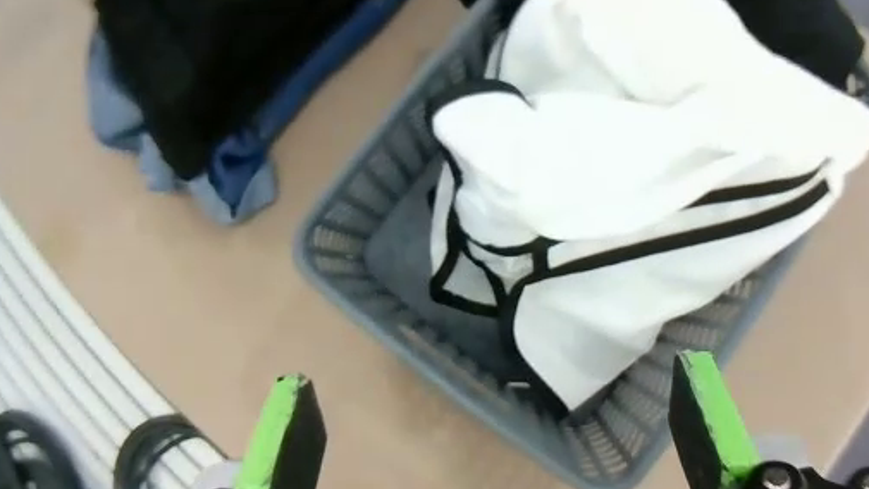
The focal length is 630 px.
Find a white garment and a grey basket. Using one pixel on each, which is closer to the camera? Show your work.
White garment: pixel (618, 143), depth ≈ 30.6 cm
Grey basket: pixel (603, 453), depth ≈ 35.3 cm
Comparison: 30.6 < 35.3
Closer to the camera: white garment
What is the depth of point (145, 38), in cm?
36.4
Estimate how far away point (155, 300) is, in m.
0.416
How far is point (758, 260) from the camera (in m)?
0.333
